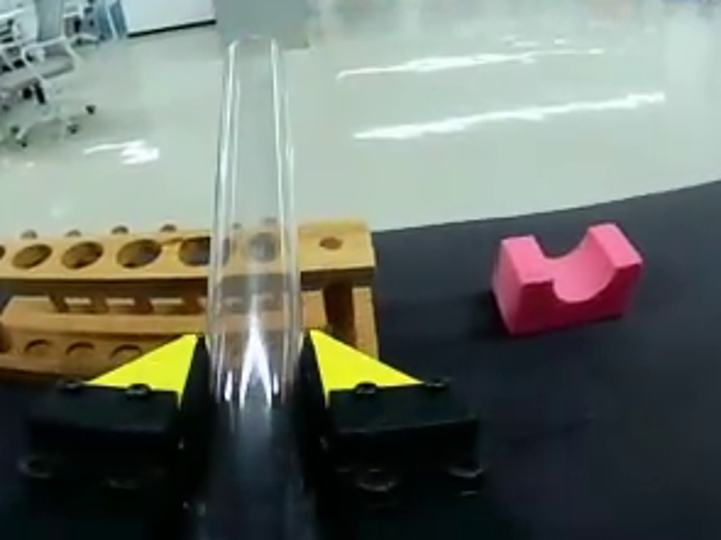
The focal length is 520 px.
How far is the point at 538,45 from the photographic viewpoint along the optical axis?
335.9 cm

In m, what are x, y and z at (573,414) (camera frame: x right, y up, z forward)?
(0.108, -0.077, 0.240)

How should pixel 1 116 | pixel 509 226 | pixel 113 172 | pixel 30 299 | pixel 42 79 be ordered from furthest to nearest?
pixel 1 116 → pixel 42 79 → pixel 113 172 → pixel 509 226 → pixel 30 299

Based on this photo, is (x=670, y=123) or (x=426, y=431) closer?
(x=426, y=431)

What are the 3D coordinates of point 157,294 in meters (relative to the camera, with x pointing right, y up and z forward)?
(-0.089, -0.013, 0.219)

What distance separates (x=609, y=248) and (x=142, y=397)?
268 millimetres

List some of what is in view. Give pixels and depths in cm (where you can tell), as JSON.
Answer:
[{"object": "pink notched block", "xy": [563, 279], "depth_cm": 28.5}, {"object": "wooden rack", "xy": [160, 291], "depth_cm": 21.7}, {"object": "test tube", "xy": [250, 194]}]

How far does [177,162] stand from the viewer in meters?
2.270

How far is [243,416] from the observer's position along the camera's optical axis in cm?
9.8

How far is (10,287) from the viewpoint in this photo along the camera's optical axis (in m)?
0.210

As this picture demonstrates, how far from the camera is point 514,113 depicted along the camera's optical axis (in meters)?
2.532

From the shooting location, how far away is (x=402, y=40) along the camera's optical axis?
3.559 metres

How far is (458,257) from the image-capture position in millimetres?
344

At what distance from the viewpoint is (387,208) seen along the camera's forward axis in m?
1.927

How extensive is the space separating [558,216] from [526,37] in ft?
12.102

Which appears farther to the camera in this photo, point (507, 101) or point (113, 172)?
point (507, 101)

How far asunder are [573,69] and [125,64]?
11.321 feet

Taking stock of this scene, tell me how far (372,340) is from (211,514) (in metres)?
0.187
